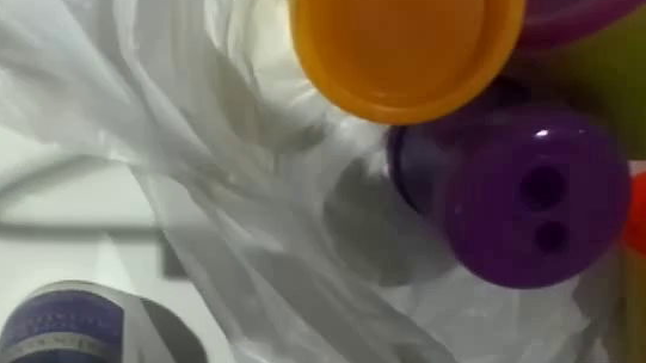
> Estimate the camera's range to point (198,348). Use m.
Its depth is about 0.284m.
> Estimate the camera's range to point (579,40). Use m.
Its depth is about 0.223m.
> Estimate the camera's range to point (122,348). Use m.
Its depth is about 0.240m.
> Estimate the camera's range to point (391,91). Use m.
Its depth is about 0.209m.
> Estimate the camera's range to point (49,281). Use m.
Its depth is about 0.266m.
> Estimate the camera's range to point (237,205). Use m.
Its depth is about 0.191m.
